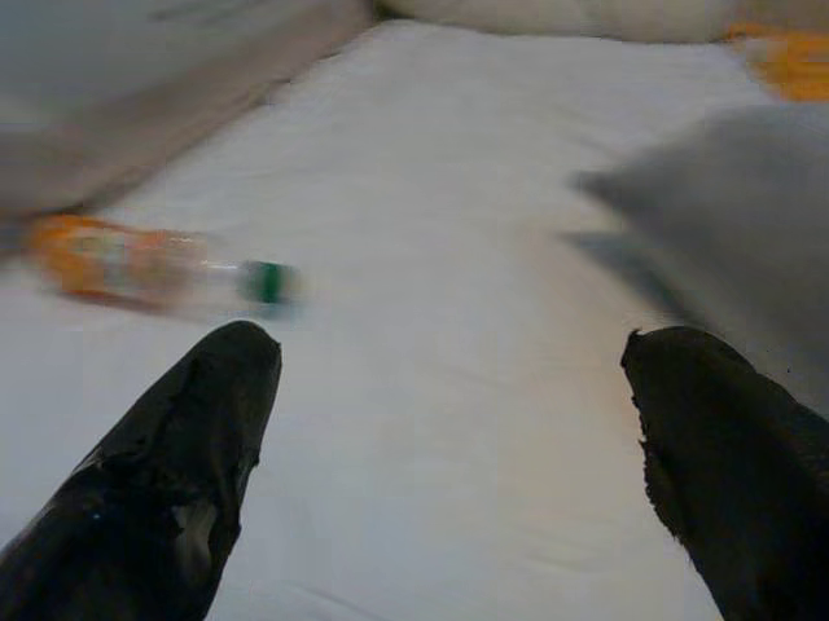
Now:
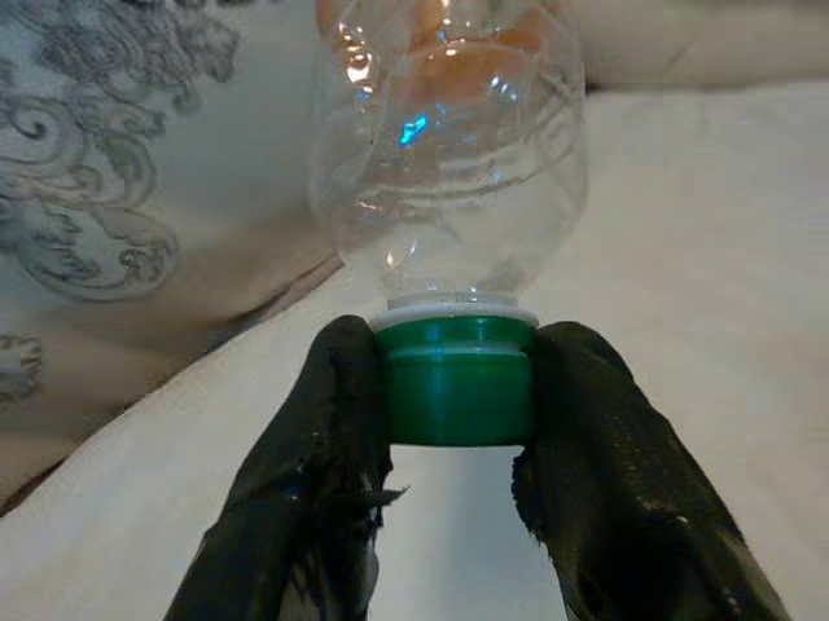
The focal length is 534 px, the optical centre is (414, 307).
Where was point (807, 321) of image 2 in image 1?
[539, 208]
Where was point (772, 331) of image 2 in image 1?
[519, 215]
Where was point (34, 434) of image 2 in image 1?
out of view
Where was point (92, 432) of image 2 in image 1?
out of view
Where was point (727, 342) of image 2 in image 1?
[491, 222]
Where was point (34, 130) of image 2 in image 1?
out of view
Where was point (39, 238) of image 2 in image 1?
out of view
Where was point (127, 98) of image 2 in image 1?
out of view
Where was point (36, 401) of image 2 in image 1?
out of view
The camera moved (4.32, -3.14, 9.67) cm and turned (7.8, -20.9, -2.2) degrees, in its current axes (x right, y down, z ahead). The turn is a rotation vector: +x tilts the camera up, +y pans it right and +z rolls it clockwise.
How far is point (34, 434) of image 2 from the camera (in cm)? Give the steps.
In image 1: out of view, so can't triangulate
Depth ≈ 38.0 cm
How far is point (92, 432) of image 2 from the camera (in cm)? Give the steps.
In image 1: out of view, so can't triangulate
Depth ≈ 41.1 cm
